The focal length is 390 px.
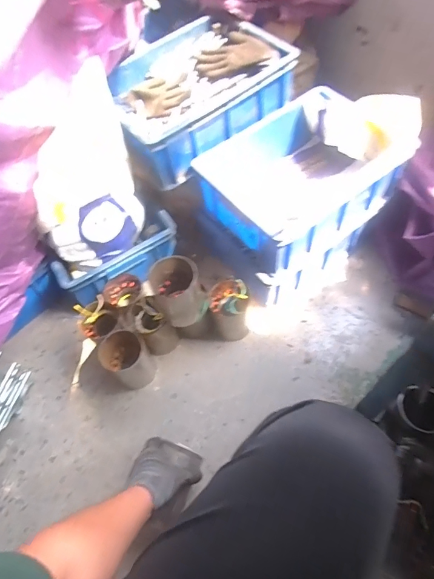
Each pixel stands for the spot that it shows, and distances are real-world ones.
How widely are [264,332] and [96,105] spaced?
60.0 cm

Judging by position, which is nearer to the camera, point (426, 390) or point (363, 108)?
point (426, 390)

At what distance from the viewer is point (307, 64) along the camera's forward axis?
3.627 ft

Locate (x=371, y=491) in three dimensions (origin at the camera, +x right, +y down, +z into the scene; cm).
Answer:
(13.8, 18.0, 35.1)

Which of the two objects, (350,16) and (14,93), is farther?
(350,16)

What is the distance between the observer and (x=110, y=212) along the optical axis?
2.770ft

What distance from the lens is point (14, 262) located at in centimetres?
81.6

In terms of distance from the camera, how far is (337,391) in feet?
2.783

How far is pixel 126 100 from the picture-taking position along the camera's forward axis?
91.2 cm

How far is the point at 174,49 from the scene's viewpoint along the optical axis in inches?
37.61

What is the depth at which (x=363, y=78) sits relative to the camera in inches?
44.75

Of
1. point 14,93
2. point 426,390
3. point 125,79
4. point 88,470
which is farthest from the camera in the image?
point 125,79

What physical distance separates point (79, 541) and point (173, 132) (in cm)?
68.3

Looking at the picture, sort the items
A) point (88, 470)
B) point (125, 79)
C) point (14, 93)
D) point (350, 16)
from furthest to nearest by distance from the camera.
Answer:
point (350, 16) > point (125, 79) > point (88, 470) > point (14, 93)

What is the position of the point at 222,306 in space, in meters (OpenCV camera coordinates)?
(0.013, 0.038, 0.896)

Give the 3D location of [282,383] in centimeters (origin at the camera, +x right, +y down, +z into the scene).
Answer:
(14.5, 21.0, 87.8)

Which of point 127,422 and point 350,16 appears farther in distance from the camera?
point 350,16

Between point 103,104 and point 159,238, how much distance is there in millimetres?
307

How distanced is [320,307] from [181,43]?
2.386 ft

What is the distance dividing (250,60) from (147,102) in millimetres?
247

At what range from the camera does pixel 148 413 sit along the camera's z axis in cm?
86.8

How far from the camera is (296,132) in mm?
982

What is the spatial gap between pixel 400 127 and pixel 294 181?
0.849ft
